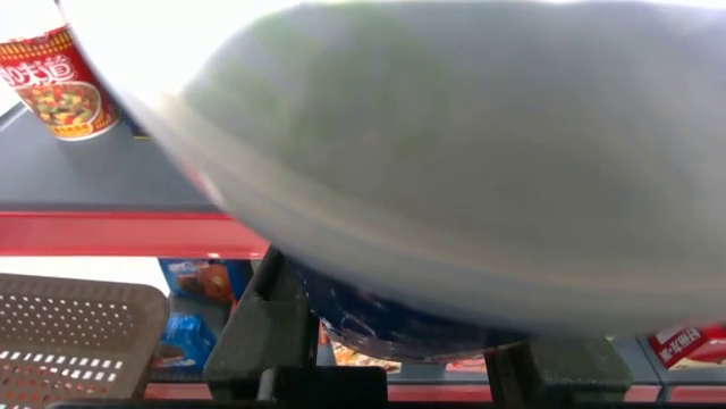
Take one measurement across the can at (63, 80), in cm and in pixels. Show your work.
True size: about 6.4 cm
Endpoints: (25, 104), (87, 66)
Size in the image = sqrt((87 - 25)^2 + (104 - 66)^2) = 73 px
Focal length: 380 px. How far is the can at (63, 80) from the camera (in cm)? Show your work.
Depth = focal length * true size / size in the image = 380 * 6.4 / 73 = 33.3 cm
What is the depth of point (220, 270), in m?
0.65
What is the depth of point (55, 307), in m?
0.31
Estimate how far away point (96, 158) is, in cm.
34.4
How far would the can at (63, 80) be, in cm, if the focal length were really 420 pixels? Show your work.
Depth = focal length * true size / size in the image = 420 * 6.4 / 73 = 36.8 cm
